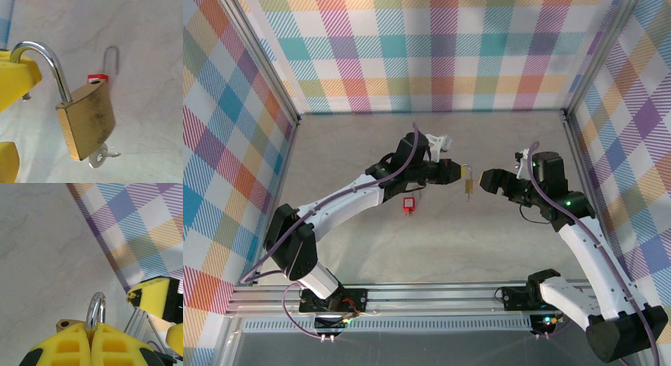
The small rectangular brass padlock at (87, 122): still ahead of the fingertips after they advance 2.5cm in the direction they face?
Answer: yes
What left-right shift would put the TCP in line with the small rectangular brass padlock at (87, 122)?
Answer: For the fingers to line up with the small rectangular brass padlock at (87, 122), the hand should shift 2.2cm left.
